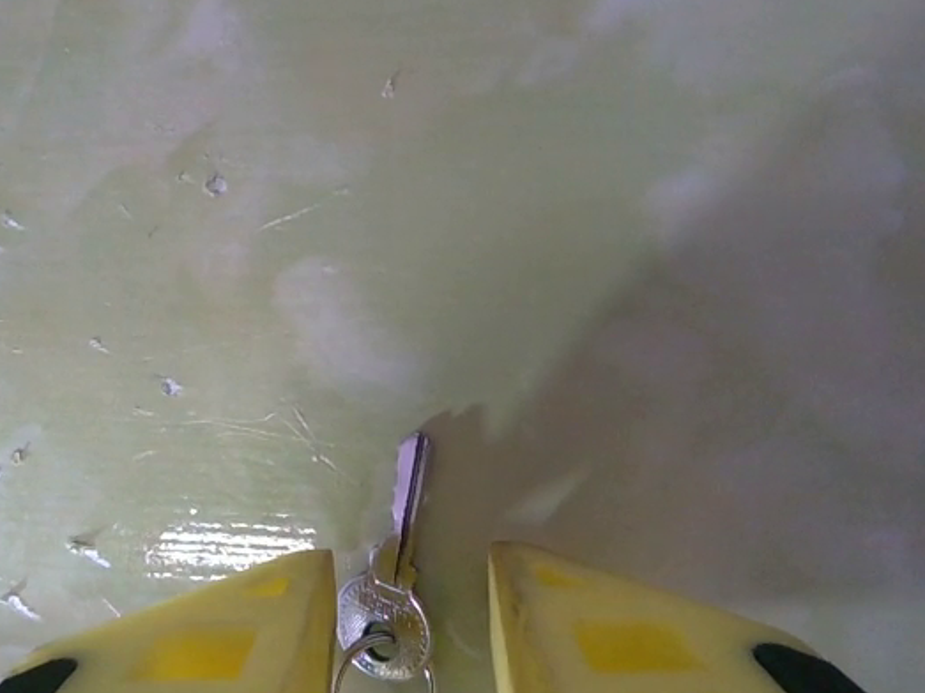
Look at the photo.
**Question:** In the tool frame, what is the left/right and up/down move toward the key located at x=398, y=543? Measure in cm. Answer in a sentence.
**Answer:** To line the gripper up with the key located at x=398, y=543, it should move 0.2 cm to the left and 0.1 cm up.

